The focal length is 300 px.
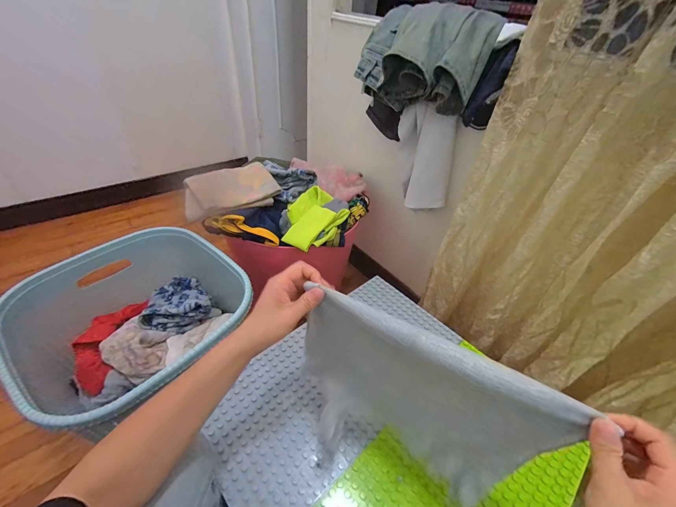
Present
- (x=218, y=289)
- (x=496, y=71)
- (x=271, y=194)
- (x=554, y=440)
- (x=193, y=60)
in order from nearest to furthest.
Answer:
(x=554, y=440) → (x=496, y=71) → (x=271, y=194) → (x=218, y=289) → (x=193, y=60)

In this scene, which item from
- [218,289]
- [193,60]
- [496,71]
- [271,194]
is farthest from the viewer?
[193,60]

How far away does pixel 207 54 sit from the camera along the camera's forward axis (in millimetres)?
1451

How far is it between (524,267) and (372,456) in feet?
1.567

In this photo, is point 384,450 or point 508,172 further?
point 508,172

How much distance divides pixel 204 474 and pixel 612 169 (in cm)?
77.4

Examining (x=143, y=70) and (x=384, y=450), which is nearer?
(x=384, y=450)

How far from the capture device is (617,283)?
0.481 m

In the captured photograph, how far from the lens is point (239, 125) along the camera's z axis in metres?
1.648

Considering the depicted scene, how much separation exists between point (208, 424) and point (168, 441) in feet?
0.660

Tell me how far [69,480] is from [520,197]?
2.623 feet

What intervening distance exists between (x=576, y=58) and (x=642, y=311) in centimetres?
39.9

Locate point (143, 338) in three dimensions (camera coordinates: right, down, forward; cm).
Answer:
(-45.0, 19.6, 69.5)

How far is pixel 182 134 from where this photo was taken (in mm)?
1644

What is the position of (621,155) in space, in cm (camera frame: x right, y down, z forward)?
(46.8, -16.2, 49.6)

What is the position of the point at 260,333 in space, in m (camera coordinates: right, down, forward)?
(-0.091, 0.093, 0.350)

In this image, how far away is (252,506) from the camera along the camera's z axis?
429mm

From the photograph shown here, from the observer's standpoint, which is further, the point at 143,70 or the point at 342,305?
the point at 143,70

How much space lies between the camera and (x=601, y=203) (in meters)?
0.544

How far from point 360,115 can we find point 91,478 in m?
1.047

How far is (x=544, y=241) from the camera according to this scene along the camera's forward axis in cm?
59.6

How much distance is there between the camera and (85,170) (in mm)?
1248

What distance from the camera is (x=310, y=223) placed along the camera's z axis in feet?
2.515
